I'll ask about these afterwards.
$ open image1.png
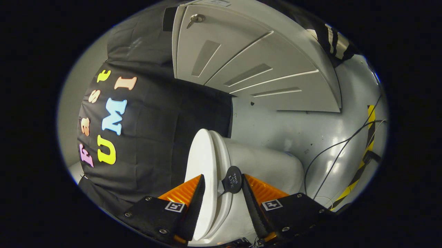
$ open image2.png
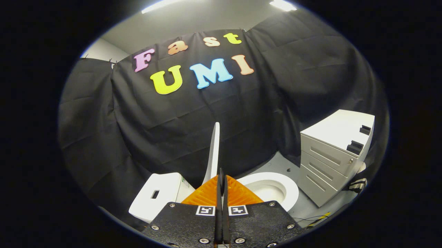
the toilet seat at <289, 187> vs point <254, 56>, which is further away Point <254, 56>
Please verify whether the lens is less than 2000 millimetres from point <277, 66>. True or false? True
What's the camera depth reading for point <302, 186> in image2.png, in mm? 537 millimetres
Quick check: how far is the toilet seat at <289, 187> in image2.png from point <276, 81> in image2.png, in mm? 1118 millimetres
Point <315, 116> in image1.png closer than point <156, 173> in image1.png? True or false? True
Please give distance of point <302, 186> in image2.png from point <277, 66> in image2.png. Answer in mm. 1252 millimetres
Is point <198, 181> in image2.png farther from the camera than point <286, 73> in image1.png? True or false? True
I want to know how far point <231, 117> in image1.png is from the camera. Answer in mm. 1121 millimetres
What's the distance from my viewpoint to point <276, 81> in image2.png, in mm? 1010 millimetres
